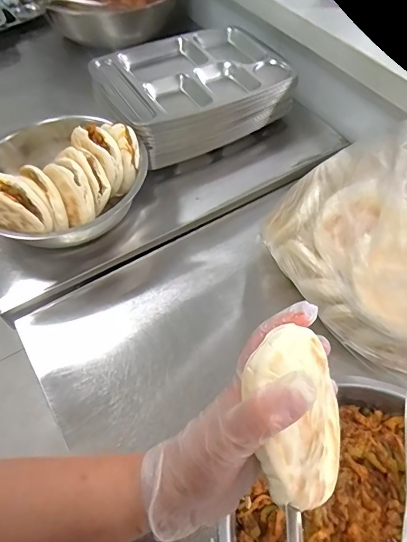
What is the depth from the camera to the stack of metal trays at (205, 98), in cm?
78.7
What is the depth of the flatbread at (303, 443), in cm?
27.2
